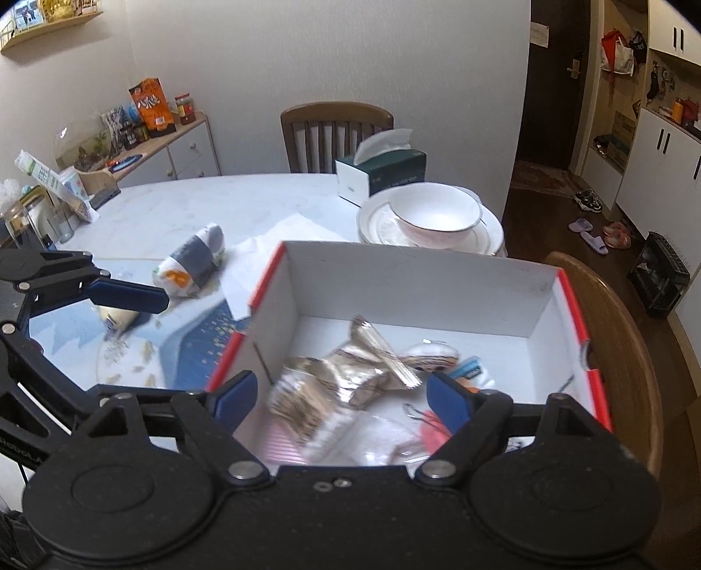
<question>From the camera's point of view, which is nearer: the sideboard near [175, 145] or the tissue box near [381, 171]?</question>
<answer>It looks like the tissue box is nearer.</answer>
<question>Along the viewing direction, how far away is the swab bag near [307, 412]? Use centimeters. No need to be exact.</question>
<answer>Close to 25 cm.</answer>
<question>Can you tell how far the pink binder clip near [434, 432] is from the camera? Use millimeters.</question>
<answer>Approximately 248 mm.</answer>
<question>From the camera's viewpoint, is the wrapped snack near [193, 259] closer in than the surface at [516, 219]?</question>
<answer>yep</answer>
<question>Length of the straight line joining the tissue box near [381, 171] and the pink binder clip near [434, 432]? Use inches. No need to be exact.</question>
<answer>That's roughly 16 in.</answer>
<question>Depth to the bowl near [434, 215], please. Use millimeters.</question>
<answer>Maybe 415 mm.</answer>
